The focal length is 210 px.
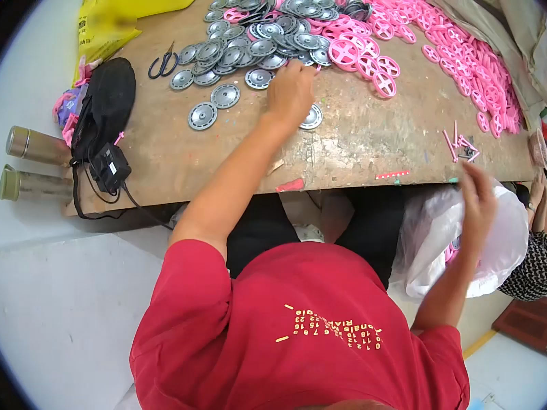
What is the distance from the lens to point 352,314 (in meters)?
0.238

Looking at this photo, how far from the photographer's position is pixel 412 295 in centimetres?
31.8

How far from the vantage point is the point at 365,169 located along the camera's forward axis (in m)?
0.360

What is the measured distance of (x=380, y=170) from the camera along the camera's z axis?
0.361 m

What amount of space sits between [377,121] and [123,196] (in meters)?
0.545

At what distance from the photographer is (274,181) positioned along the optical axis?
35.7 cm

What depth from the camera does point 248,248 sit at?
49.3 centimetres

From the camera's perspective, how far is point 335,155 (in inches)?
14.18

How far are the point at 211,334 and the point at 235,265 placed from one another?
0.317m

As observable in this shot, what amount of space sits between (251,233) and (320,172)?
235mm

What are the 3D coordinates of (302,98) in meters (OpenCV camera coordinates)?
(0.040, -0.155, 0.277)

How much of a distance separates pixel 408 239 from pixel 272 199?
371mm

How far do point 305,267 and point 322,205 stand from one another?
766mm

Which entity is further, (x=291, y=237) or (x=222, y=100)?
(x=291, y=237)

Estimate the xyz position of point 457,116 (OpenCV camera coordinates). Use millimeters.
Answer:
(492, -248, 366)

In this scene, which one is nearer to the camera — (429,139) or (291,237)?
(429,139)

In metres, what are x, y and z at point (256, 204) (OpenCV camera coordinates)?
(-0.043, -0.002, 0.527)

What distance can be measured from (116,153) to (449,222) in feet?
2.195

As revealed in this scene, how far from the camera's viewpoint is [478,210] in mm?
179

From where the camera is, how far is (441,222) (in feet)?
0.954
